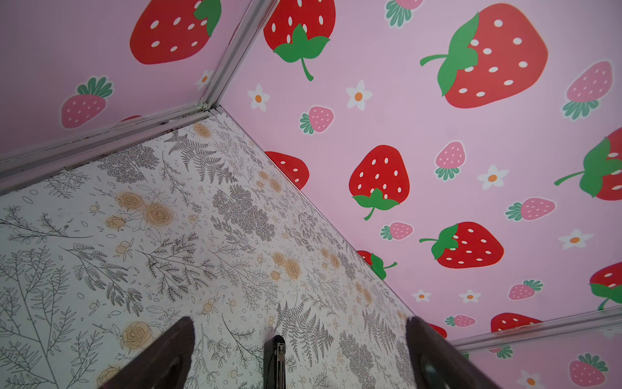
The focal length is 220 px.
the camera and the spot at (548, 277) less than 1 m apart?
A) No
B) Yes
B) Yes
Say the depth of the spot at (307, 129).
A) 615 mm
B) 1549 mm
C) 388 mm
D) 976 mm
A) 615 mm
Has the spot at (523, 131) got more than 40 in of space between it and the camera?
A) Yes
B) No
B) No
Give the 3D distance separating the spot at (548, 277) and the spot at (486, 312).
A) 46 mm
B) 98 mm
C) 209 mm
C) 209 mm
